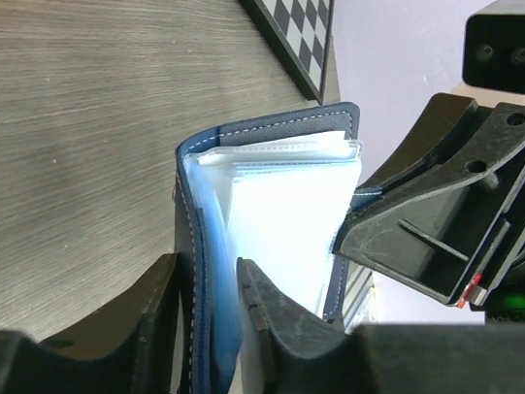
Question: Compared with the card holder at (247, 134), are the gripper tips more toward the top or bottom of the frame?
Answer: bottom

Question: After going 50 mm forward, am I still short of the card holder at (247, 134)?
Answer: no

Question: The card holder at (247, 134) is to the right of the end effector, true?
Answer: yes

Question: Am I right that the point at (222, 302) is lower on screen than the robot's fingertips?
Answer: yes

